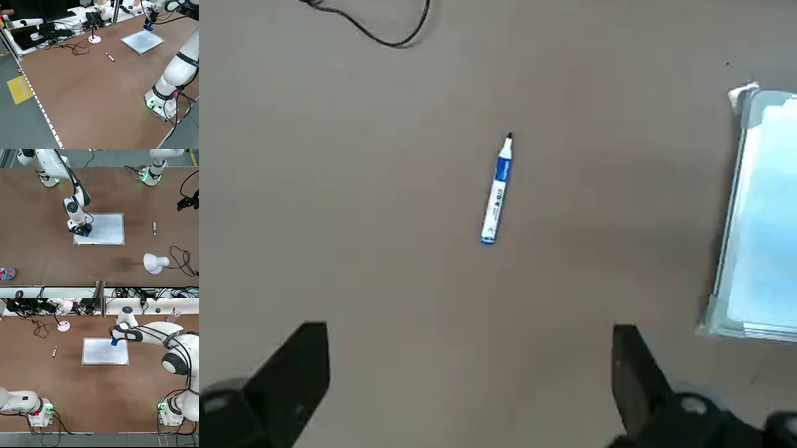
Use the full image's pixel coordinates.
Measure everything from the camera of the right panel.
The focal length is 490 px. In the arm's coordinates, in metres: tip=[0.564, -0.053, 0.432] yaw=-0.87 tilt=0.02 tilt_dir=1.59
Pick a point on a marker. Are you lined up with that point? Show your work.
Marker: pixel (497, 191)
Spot straight below the gripper: (503, 177)
Gap right in the image ≈ -0.008 m
Gap up in the image ≈ -0.018 m
Image right, in the arm's axes = (cos(yaw), sin(yaw)) = (cos(-0.87), sin(-0.87)) = (0.645, -0.764)
Image up, in the arm's axes = (-sin(yaw), cos(yaw)) = (0.764, 0.645)
Move = gap right · image right + gap up · image up = -0.008 · (0.645, -0.764) + (-0.018) · (0.764, 0.645) = (-0.019, -0.005) m
Goal = tip + move = (0.564, -0.053) + (-0.019, -0.005) = (0.545, -0.058) m
Distance to move = √((-0.019)² + (-0.005)²) = 0.01965 m
Lined up (within 0.02 m)? 0.01965 < 0.02, so yes
